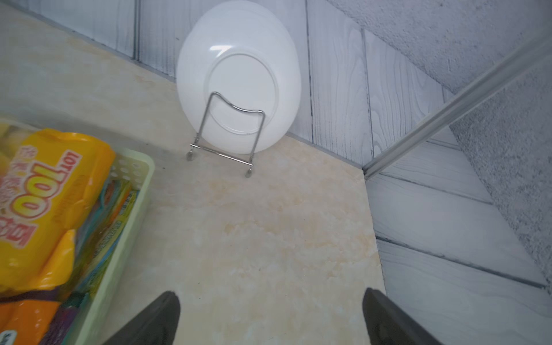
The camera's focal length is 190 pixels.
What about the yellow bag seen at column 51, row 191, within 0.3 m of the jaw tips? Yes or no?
Yes.
